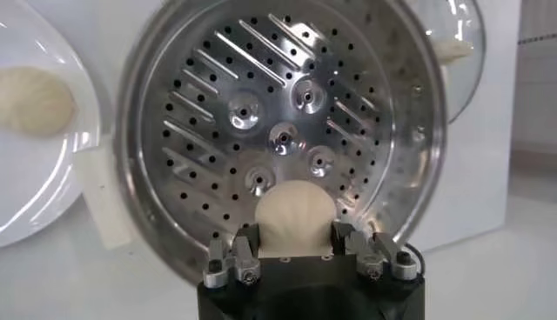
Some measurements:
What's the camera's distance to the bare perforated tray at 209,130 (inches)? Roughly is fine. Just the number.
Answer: 11
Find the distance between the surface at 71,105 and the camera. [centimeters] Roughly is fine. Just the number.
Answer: 35
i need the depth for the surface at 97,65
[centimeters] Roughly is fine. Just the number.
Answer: 37
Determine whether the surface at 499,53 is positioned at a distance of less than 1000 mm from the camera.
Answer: Yep
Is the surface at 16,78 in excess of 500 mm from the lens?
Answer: Nope
